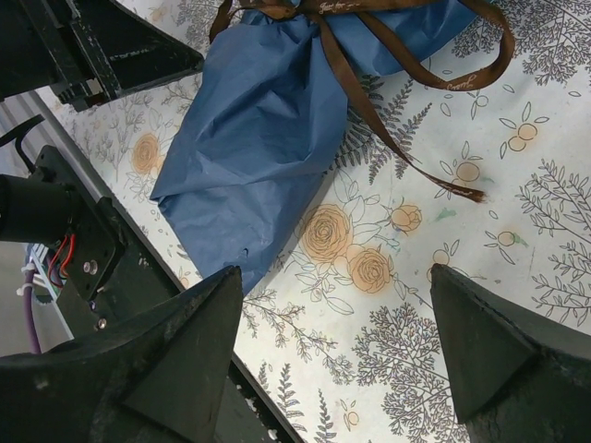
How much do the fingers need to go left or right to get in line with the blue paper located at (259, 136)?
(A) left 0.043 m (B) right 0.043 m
A
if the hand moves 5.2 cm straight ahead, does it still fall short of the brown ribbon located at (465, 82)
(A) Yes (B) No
A
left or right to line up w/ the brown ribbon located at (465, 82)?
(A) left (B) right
B
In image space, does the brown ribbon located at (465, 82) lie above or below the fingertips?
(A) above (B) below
A
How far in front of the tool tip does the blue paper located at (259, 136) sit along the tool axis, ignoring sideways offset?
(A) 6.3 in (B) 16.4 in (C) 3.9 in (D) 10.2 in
C
